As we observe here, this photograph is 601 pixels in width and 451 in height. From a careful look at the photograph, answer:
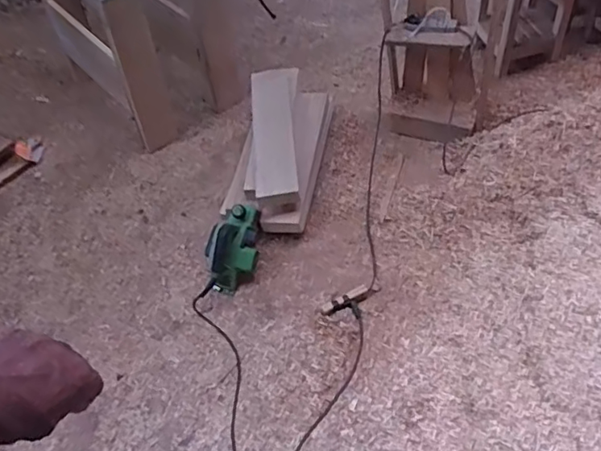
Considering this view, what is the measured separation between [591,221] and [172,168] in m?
1.362

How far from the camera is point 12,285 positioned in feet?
5.533

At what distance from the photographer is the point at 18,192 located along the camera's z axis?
192.2 centimetres

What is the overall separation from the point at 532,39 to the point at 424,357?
1.204 m

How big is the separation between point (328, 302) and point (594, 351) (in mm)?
712

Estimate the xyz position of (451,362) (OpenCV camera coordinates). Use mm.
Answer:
(371, 335, 1381)

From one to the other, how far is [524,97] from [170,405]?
1.551m

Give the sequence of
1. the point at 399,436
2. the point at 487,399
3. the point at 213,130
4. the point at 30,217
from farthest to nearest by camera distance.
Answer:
the point at 213,130 > the point at 30,217 > the point at 399,436 > the point at 487,399

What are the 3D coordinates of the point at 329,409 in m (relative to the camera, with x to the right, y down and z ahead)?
(0.072, 0.463, 1.416)

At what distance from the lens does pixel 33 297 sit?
1667mm

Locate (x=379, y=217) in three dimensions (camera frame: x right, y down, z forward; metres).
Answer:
(0.249, -0.024, 1.767)

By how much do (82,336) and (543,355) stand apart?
3.878 ft

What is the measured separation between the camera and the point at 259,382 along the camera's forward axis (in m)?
1.480

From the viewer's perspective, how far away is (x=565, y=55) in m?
2.112

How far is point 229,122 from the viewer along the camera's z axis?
2.099 meters

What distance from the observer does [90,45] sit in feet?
7.251

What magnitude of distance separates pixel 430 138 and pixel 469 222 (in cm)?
44.7

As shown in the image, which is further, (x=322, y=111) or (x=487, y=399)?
(x=322, y=111)

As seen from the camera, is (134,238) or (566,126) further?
(134,238)

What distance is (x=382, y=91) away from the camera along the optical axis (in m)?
1.945

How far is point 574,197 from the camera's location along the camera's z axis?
139.0 centimetres

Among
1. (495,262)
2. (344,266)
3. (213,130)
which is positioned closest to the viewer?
(495,262)

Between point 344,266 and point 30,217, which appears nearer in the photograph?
point 344,266
